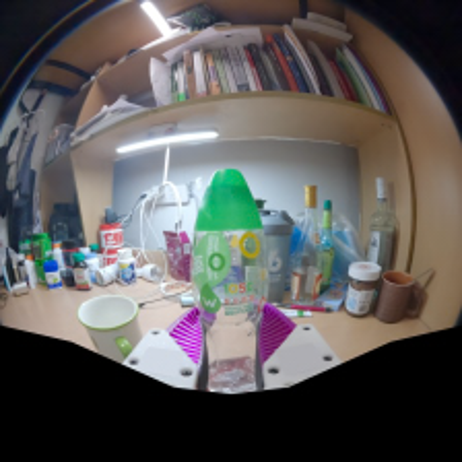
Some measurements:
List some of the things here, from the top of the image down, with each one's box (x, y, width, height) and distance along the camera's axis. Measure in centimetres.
1. white tube light: [116, 130, 103, 25], 40.1 cm
2. glass bottle: [367, 177, 31, 95], 32.6 cm
3. white and green mug: [78, 295, 64, 68], 21.6 cm

